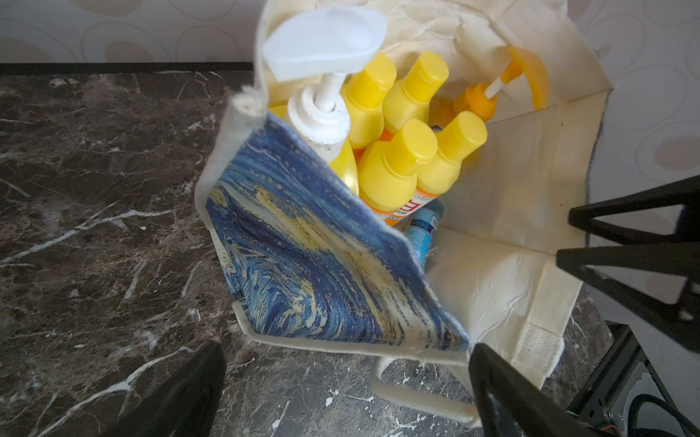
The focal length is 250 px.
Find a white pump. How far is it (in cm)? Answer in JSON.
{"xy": [326, 41], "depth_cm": 8.6}
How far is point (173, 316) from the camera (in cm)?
27.5
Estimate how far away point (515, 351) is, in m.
0.25
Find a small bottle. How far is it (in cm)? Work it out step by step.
Pixel: (419, 231)
Endpoints: (408, 225), (433, 234)
Size in the image = sqrt((433 - 408)^2 + (234 - 225)^2) = 27 px
True size: about 3.9 cm
Distance = focal length * true size / size in the image = 250 * 3.9 / 27 = 36.1 cm
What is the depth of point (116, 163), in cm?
30.5
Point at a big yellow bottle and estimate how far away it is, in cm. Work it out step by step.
Pixel: (390, 162)
Endpoints: (375, 142), (416, 184)
Size in the image = sqrt((416 - 375)^2 + (184 - 142)^2) = 59 px
True size: about 4.2 cm
Distance = focal length * true size / size in the image = 250 * 4.2 / 59 = 17.8 cm
